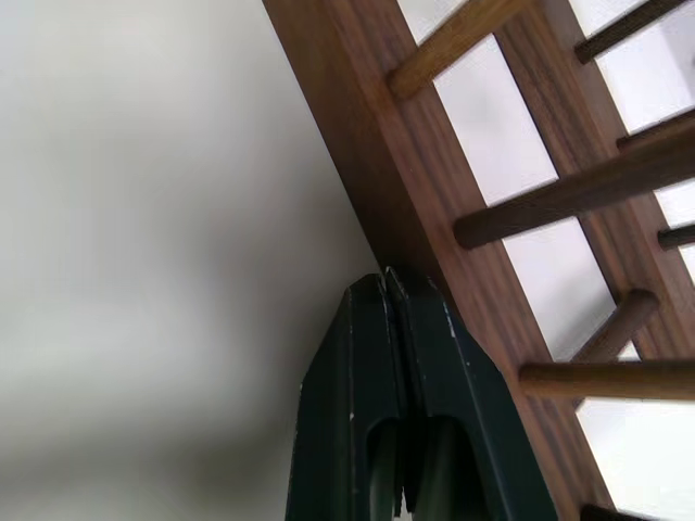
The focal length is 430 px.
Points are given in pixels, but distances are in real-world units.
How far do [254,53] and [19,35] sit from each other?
0.045m

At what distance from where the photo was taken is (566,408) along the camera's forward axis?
0.103 m

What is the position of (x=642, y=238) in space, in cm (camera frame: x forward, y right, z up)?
(14.9, 10.6, 0.7)

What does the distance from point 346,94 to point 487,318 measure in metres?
0.059

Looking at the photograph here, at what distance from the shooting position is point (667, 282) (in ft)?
0.486

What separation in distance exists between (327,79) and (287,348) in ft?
0.203

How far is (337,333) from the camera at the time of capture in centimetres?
7.4

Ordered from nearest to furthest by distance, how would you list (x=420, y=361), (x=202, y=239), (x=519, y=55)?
1. (x=420, y=361)
2. (x=202, y=239)
3. (x=519, y=55)

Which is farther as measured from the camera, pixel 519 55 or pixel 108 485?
pixel 519 55

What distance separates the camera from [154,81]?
0.087 metres

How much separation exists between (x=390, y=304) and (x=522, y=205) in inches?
1.23

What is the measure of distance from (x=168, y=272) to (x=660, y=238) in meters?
0.163

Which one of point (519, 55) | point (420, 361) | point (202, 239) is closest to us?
point (420, 361)

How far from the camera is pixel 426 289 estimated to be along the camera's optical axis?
8.3 centimetres

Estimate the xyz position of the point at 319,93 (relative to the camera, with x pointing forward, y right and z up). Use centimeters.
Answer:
(10.4, -0.5, 4.0)

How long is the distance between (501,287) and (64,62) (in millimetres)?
102

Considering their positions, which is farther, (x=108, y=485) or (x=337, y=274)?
(x=337, y=274)

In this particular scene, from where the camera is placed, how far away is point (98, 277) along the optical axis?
0.077 metres

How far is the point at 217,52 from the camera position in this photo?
0.096 metres

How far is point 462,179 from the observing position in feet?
0.328

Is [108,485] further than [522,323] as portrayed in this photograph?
No

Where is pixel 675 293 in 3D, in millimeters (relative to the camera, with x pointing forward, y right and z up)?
(149, 117, -12)

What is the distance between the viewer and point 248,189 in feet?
0.300
